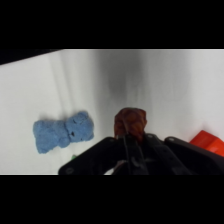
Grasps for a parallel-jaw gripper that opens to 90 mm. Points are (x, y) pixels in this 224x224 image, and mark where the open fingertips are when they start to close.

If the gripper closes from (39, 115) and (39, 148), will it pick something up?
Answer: No

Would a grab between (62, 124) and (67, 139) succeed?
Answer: No

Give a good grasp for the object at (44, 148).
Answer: [[59, 115], [68, 148]]

